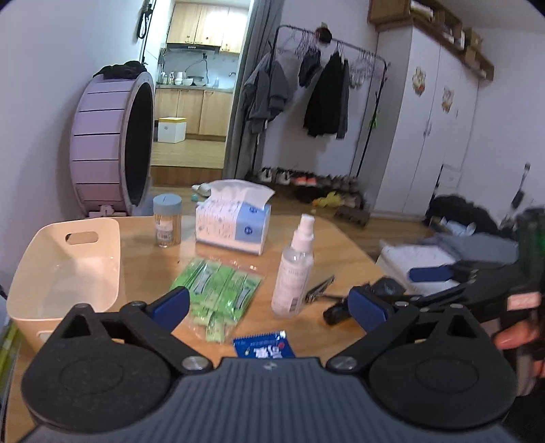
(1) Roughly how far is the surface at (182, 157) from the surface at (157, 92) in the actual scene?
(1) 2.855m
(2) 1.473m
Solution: (2)
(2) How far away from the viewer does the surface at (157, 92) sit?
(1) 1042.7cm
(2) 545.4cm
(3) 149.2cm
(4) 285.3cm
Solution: (4)
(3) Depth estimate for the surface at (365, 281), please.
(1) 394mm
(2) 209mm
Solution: (1)
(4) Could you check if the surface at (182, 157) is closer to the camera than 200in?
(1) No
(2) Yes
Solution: (2)
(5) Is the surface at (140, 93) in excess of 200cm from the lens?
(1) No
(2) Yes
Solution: (1)
